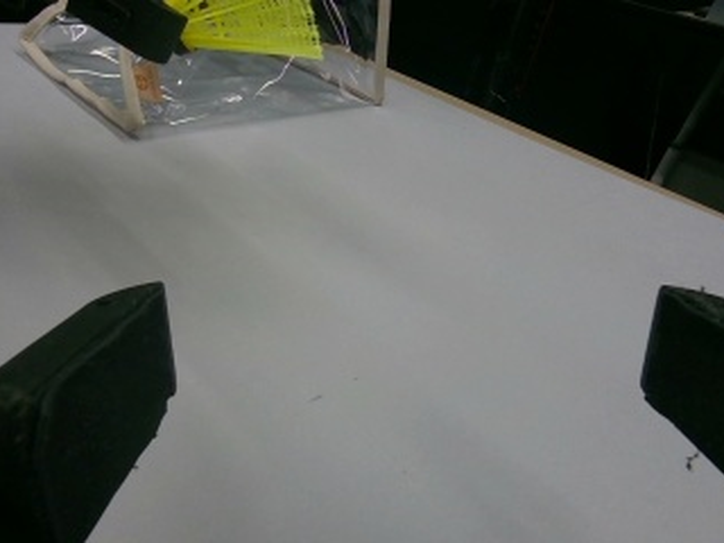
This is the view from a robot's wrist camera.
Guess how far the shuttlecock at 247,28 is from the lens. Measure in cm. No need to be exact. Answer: 21 cm
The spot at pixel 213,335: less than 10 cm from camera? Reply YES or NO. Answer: NO
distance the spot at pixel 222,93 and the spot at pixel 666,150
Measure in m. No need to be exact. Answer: 1.68 m
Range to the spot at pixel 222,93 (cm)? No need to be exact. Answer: 43 cm
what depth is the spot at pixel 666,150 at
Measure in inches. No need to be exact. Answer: 64 in
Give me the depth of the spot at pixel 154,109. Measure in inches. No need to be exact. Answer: 14 in
